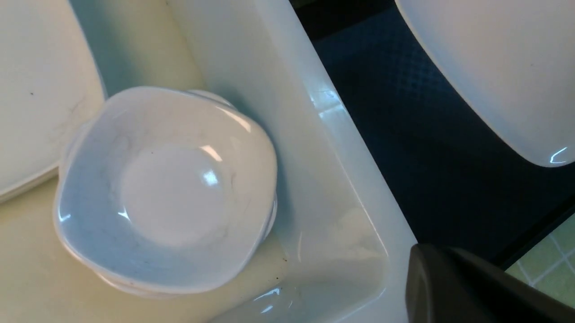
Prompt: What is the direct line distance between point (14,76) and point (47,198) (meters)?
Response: approximately 0.095 m

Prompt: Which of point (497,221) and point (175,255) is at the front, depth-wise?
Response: point (175,255)

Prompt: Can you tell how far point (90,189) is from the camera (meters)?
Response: approximately 0.253 m

